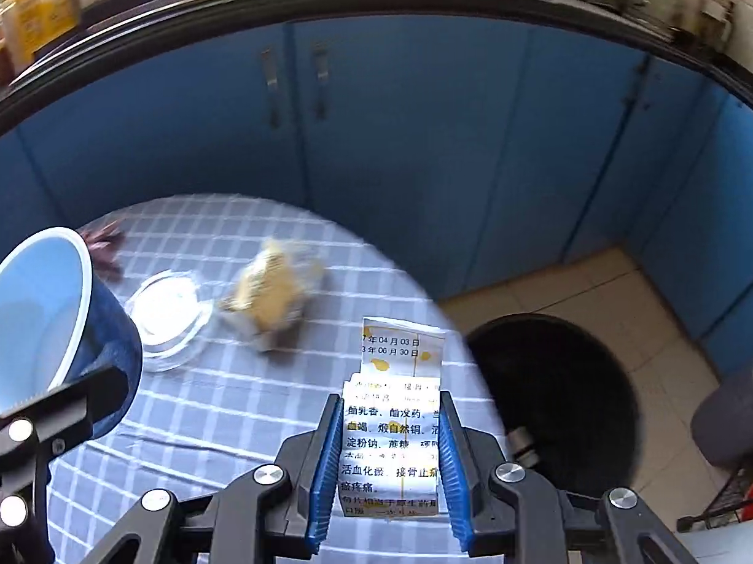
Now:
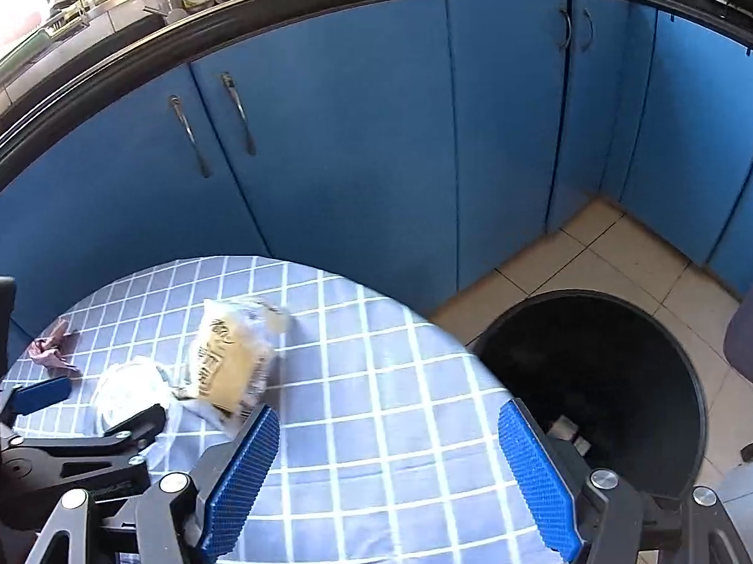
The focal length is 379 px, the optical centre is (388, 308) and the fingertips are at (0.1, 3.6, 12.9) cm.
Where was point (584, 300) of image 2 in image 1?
[574, 334]
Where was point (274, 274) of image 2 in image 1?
[322, 230]
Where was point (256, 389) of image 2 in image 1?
[289, 317]
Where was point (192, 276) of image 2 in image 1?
[245, 212]
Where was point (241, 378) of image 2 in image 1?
[280, 305]
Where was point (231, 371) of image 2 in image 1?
[275, 298]
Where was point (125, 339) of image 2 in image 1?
[173, 250]
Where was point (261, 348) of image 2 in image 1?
[301, 286]
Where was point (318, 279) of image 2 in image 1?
[358, 244]
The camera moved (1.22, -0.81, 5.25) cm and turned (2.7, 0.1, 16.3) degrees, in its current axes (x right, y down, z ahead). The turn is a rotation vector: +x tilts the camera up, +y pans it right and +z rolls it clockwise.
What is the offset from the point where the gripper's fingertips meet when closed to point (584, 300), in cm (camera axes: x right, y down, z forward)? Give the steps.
Same point in image 1: (574, 334)
Lens distortion: too large to triangulate
Estimated depth ~ 30.7 cm
Right of the camera ~ 17.5 cm
Down from the camera ~ -0.7 cm
Offset = (right, down, depth) - fingertips = (17.5, -0.7, 30.7) - (0.1, 3.6, 12.9) = (17.4, -4.3, 17.8) cm
If I closed now, would that point be between the fingertips? no
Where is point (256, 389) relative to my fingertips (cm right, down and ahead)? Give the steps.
Same point in image 1: (289, 317)
Lens distortion: too large to triangulate
Estimated depth ~ 19.5 cm
Right of the camera ~ -7.2 cm
Down from the camera ~ 4.5 cm
Offset = (right, down, depth) - fingertips = (-7.2, 4.5, 19.5) - (0.1, 3.6, 12.9) = (-7.3, 0.9, 6.6) cm
If I closed now, would that point be between the fingertips? no
